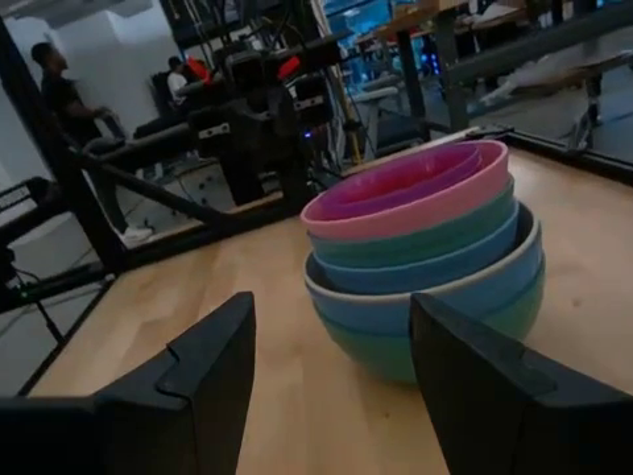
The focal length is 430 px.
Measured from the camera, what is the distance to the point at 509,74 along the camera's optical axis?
2593 mm

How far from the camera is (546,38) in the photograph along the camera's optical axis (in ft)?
7.183

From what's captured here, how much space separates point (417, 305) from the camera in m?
0.101

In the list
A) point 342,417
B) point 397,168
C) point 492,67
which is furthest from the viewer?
point 492,67

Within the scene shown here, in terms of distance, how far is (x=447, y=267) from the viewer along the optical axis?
267 millimetres

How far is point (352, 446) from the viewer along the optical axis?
28.9 centimetres

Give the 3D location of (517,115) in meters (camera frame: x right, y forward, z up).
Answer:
(1.422, 3.154, 0.868)

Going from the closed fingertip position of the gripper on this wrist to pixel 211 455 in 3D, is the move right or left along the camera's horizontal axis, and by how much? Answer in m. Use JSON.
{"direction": "left", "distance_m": 0.020}

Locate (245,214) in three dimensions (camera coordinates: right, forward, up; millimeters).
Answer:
(-129, 772, 42)

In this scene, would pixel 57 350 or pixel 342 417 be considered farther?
pixel 57 350

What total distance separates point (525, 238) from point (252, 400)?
9.56 inches

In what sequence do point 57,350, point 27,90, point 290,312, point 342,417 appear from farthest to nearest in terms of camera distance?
point 27,90 → point 57,350 → point 290,312 → point 342,417

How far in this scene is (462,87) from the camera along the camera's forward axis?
7.211 ft

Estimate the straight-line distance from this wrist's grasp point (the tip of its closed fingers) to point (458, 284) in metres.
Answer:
0.167

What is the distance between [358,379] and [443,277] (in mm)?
125

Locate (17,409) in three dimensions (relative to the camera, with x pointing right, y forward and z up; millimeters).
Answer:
(-26, 35, -15)

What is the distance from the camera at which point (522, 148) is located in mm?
710

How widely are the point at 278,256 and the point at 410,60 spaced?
227.0 centimetres

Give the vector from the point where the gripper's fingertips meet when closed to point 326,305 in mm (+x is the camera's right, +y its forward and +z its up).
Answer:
(3, 188, -28)

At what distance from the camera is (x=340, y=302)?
284mm

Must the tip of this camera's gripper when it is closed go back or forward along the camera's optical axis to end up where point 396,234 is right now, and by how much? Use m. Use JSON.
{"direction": "forward", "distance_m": 0.156}

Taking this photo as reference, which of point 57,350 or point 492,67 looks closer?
point 57,350

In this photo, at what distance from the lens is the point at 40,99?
0.656 meters

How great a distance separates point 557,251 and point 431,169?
17.2cm

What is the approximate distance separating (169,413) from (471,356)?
0.165 feet

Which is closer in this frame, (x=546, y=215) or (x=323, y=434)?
(x=323, y=434)

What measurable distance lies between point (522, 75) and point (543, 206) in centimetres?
239.7
